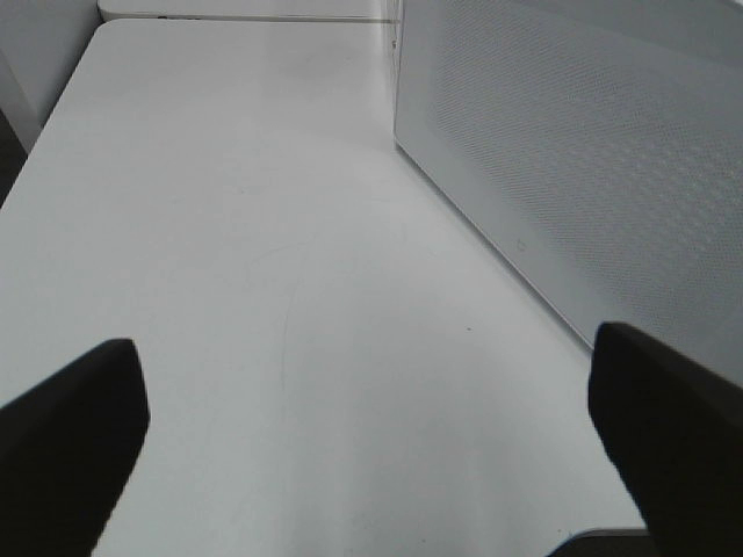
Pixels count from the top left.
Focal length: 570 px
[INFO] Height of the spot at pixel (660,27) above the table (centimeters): 22
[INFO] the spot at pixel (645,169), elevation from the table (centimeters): 15
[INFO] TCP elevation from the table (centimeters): 24
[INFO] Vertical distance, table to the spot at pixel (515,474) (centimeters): 0
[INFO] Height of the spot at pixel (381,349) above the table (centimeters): 0
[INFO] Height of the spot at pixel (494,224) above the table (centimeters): 2
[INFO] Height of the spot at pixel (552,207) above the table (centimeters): 8
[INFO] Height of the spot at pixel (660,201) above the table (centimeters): 14
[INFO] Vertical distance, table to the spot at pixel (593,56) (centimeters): 19
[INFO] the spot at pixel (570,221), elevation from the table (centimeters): 8
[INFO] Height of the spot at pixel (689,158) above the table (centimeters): 17
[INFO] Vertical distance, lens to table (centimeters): 35
